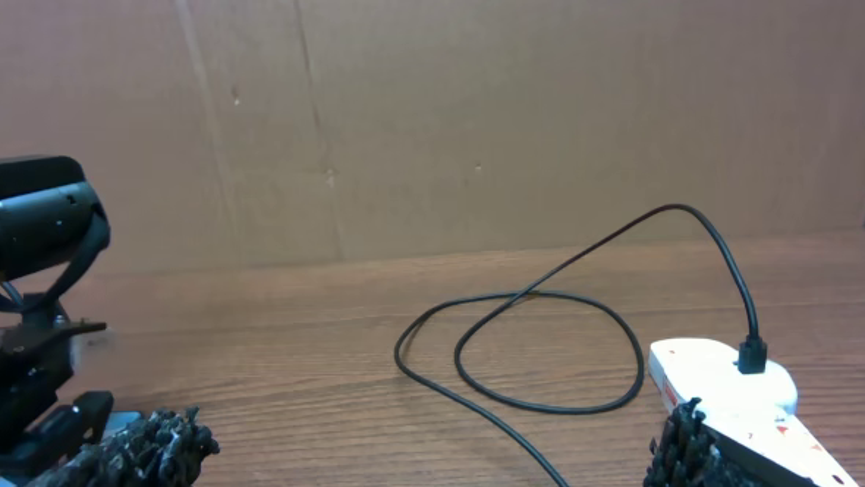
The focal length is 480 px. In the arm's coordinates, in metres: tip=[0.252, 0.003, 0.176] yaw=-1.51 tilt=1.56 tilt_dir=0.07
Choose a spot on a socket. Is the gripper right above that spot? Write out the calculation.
Socket: pixel (742, 396)
Where the gripper would land: below the picture
Gap right in the picture ≈ 0.165 m
Gap up in the picture ≈ 0.141 m
Picture right, in the arm's axes = (cos(yaw), sin(yaw)) = (cos(-1.51), sin(-1.51)) = (0.061, -0.998)
Picture up, in the arm's axes = (-sin(yaw), cos(yaw)) = (0.998, 0.061)
Move = gap right × picture right + gap up × picture up = 0.165 × (0.061, -0.998) + 0.141 × (0.998, 0.061) = (0.151, -0.156) m
Target = tip + move = (0.252, 0.003) + (0.151, -0.156) = (0.403, -0.153) m
Length of the move = √(0.151² + (-0.156)²) = 0.217 m
Lined up (within 0.02 m)? 0.217 ≥ 0.02, so no
